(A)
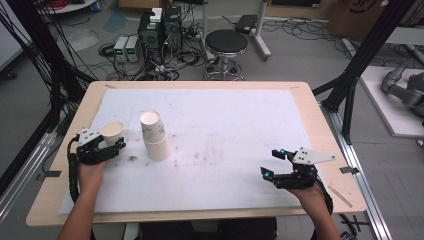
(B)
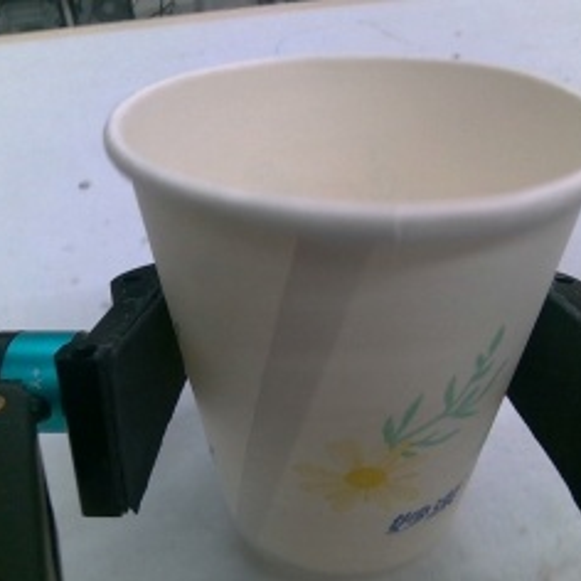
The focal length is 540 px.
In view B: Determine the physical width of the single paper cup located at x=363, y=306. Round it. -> 6 centimeters
